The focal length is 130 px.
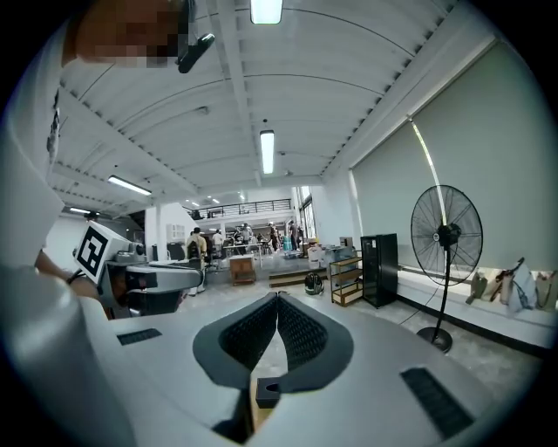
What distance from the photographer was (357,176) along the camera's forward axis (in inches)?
103.64

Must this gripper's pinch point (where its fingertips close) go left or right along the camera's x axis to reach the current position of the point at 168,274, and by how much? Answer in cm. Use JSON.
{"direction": "left", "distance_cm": 14.2}

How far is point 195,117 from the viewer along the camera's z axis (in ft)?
4.268

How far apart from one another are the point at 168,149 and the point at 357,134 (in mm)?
3420

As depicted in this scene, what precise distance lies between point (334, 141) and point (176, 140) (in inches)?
114.33

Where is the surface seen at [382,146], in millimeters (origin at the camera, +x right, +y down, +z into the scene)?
(1784, -1397, 1725)

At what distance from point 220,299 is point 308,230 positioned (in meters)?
4.246

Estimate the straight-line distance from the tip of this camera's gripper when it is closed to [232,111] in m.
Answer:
2.144

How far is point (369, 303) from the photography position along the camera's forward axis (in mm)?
1652

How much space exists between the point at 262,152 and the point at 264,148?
0.093 metres

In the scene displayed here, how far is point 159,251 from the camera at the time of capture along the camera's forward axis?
3.087m

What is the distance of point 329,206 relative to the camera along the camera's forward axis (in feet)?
12.581

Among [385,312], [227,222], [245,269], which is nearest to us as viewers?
[385,312]

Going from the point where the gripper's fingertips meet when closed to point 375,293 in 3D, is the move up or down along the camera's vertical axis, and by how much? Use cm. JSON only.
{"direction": "down", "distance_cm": 94.1}

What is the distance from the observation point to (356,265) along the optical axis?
2.438 meters

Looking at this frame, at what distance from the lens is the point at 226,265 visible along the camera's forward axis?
393.3 centimetres

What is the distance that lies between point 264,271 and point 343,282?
211.4cm

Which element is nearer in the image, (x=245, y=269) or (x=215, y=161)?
(x=215, y=161)

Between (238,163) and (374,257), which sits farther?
(238,163)

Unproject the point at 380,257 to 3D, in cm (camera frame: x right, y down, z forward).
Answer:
(137.8, 43.6, 151.1)

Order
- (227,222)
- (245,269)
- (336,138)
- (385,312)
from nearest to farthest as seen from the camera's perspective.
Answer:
(385,312) < (336,138) < (245,269) < (227,222)

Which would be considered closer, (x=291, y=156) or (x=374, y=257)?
(x=374, y=257)

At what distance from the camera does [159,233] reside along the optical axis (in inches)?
126.46

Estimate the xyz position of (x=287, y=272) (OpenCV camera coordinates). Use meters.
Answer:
(0.193, 1.260, 3.414)

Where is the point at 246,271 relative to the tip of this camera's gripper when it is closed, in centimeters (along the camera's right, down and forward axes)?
(-86.5, 110.5, 310.9)

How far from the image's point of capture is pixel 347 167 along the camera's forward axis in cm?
278.5

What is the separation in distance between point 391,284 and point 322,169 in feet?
10.574
